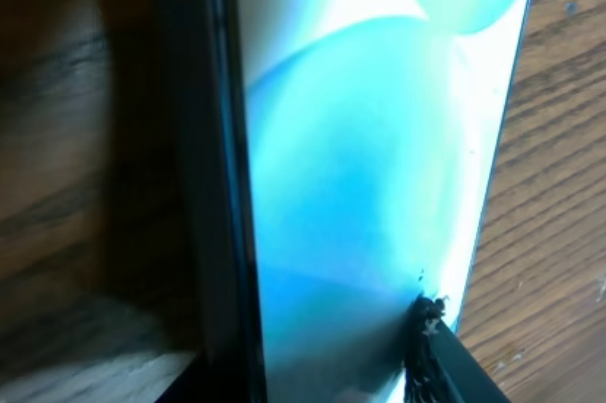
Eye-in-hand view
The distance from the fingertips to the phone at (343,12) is 6.5 cm.
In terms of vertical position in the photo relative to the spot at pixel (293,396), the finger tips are further up.
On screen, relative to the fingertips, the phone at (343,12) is higher.
